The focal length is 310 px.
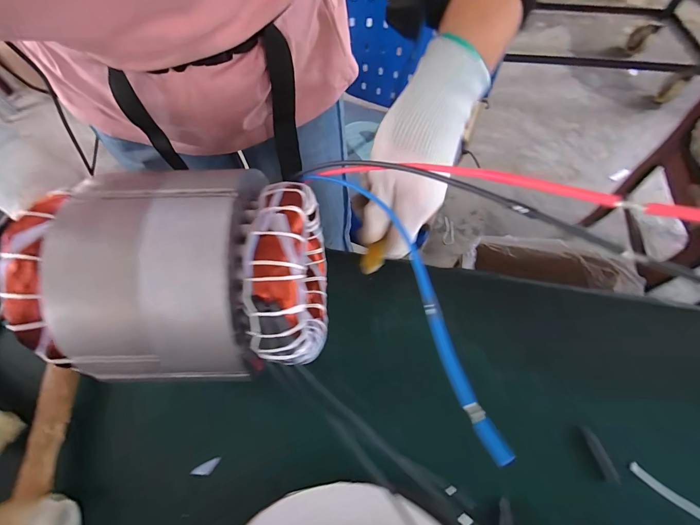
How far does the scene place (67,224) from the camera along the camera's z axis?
175 mm

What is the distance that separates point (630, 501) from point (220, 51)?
0.50 meters

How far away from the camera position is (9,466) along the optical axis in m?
0.30

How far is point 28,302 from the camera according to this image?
7.16 inches

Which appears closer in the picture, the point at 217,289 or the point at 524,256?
the point at 217,289

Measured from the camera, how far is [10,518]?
0.20 metres

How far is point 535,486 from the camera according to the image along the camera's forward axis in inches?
9.34

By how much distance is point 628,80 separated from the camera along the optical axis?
1714 mm

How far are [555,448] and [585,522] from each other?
4.6cm

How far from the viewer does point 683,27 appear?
155.7cm

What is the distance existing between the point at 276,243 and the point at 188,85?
241 millimetres

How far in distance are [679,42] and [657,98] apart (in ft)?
1.08

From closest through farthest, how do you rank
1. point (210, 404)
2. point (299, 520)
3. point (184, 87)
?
point (299, 520), point (210, 404), point (184, 87)

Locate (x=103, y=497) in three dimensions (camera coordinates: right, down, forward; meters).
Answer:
(-0.210, 0.200, 0.267)

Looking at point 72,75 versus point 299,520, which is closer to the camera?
point 299,520

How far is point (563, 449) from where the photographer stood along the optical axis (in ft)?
0.81

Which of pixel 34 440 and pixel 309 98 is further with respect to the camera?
pixel 309 98

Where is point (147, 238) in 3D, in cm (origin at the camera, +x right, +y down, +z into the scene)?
(-11.1, -1.3, 17.1)

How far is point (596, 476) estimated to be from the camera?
9.36 inches

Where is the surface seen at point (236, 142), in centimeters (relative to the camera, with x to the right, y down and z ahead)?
(-15.2, -16.1, 41.7)

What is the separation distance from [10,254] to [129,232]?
0.249 ft

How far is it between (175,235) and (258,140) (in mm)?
311

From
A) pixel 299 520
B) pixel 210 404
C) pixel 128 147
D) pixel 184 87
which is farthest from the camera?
pixel 128 147
